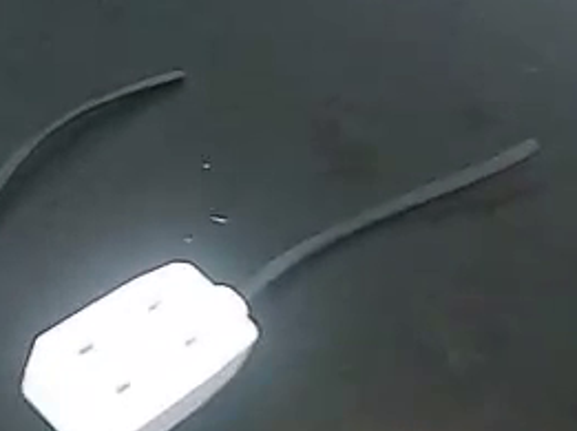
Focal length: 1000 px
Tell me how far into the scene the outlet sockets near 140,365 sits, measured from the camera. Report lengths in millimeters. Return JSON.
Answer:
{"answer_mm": 216}
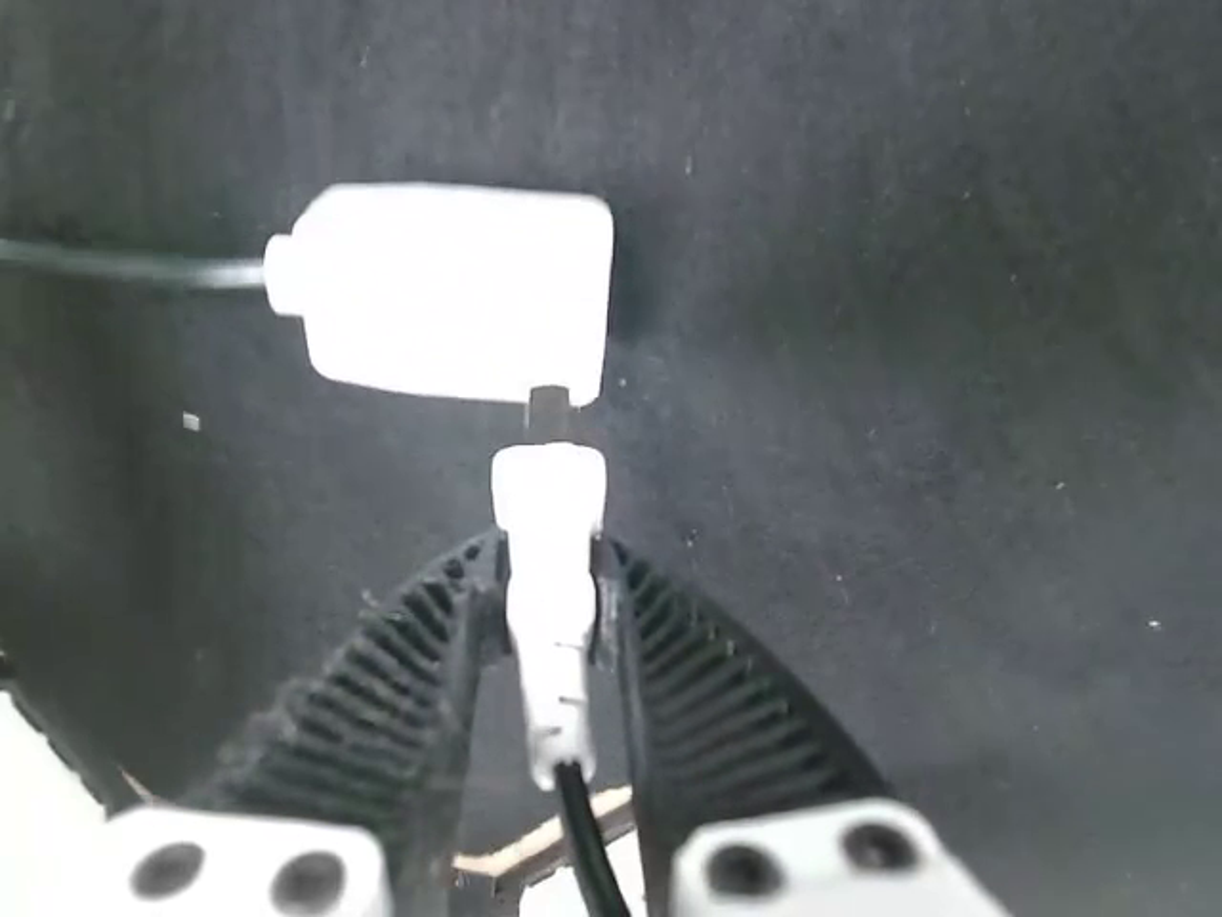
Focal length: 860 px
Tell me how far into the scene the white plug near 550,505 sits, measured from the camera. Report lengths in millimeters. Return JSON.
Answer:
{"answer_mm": 123}
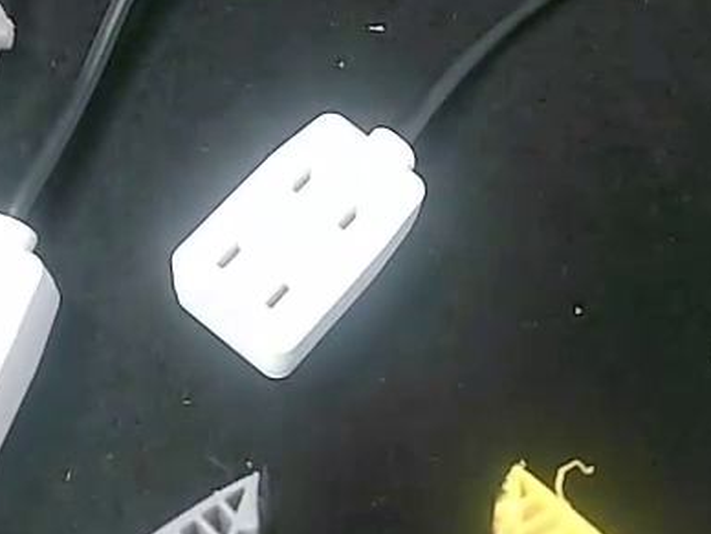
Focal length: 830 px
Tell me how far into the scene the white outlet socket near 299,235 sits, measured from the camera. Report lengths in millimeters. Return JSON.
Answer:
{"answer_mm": 160}
